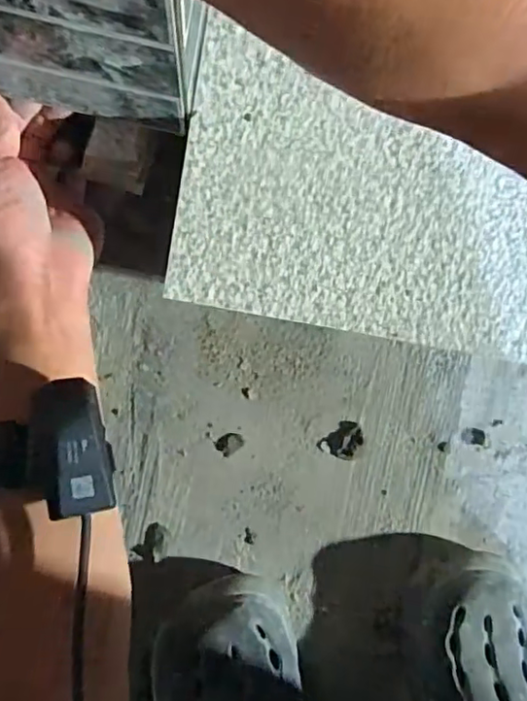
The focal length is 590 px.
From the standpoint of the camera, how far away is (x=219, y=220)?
0.375 metres

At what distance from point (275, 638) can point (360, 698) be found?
99 millimetres

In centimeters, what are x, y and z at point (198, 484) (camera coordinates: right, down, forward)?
(-5.3, 11.2, 48.3)

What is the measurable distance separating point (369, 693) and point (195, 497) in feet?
0.717

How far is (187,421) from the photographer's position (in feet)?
1.575

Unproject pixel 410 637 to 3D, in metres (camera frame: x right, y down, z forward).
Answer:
(0.124, 0.242, 0.480)

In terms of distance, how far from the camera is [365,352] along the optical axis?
0.488m

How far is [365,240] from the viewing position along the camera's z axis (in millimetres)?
386

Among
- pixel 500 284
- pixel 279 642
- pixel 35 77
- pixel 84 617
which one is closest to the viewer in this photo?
pixel 84 617

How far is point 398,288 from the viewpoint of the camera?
1.280 feet

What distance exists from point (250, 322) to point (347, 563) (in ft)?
0.752

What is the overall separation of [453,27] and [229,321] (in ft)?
1.325

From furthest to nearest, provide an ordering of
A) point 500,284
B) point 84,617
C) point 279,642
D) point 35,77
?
point 279,642
point 500,284
point 35,77
point 84,617

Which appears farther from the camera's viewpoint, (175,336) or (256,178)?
(175,336)

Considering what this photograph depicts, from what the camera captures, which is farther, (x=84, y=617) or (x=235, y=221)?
(x=235, y=221)

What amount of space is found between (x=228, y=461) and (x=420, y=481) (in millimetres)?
167

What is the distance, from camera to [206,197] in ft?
1.224

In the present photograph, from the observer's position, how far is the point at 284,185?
0.378 m

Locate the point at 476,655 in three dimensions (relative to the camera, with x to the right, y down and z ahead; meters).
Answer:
(0.170, 0.244, 0.451)

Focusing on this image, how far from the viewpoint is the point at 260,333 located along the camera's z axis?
482mm

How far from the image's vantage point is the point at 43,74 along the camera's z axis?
34.8 centimetres

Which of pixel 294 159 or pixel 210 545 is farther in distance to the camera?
pixel 210 545

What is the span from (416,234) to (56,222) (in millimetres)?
232
